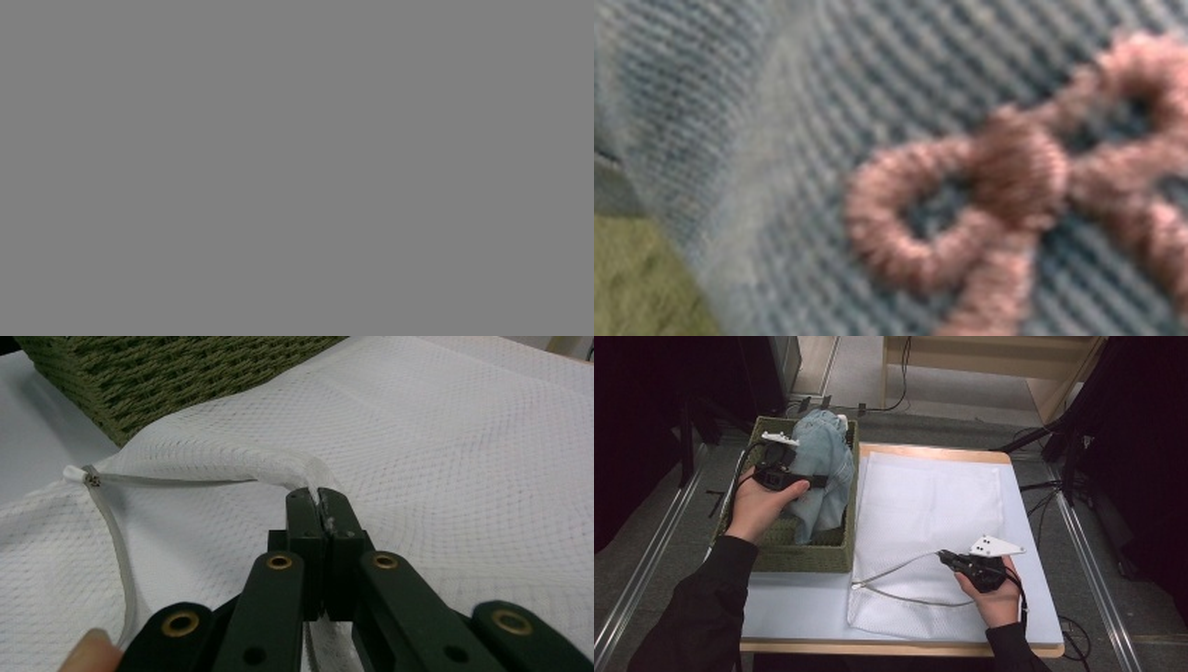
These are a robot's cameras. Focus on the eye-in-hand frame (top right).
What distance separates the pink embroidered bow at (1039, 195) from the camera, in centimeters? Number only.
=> 4.6
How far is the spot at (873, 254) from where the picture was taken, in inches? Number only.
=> 2.0
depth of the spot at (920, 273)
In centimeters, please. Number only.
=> 4.9
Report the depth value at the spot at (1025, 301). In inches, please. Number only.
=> 1.9
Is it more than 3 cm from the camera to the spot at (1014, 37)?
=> Yep.
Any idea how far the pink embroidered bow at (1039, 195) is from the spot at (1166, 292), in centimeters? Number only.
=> 1.3
